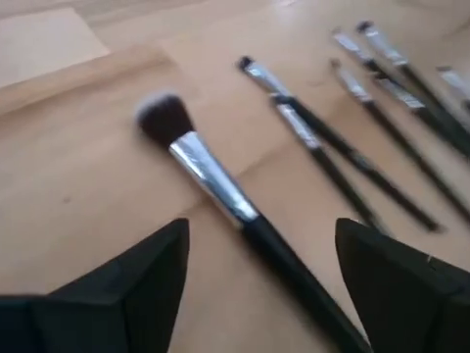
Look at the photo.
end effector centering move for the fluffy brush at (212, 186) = 2 centimetres to the left; 1 centimetre up
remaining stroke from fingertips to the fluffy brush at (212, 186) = 2 centimetres
